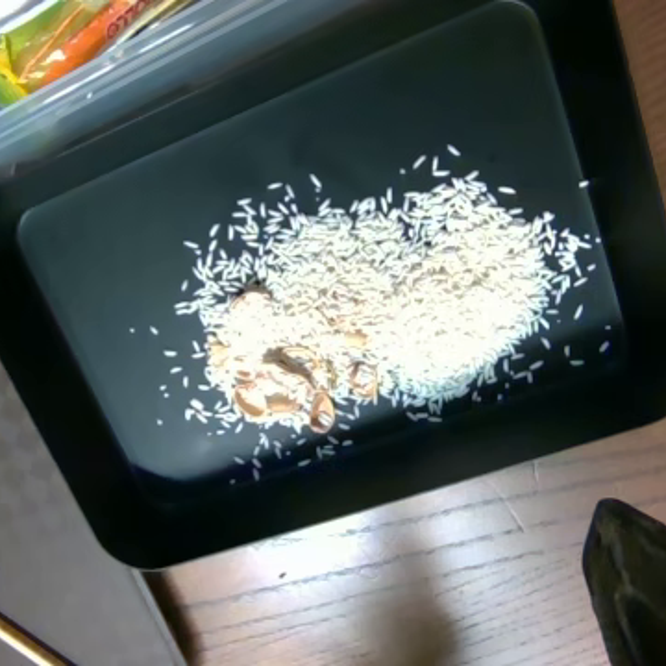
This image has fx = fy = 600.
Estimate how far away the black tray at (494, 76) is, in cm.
24.1
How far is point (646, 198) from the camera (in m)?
0.225
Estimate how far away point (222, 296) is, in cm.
28.2
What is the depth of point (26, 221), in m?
0.281
